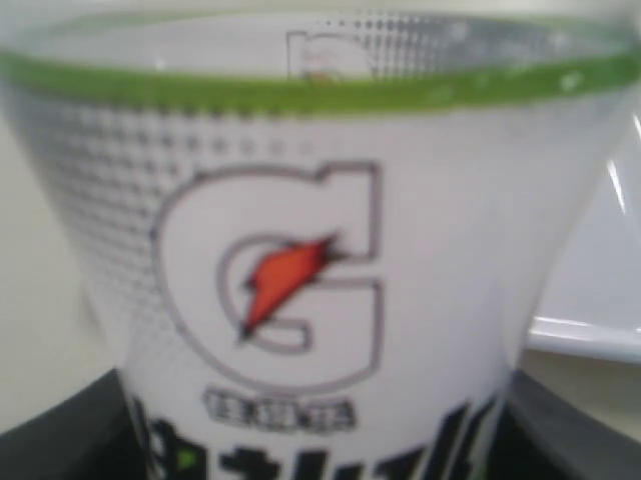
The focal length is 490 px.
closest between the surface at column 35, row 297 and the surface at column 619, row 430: surface at column 619, row 430
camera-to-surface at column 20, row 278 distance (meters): 0.242
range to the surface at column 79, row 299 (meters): 0.230
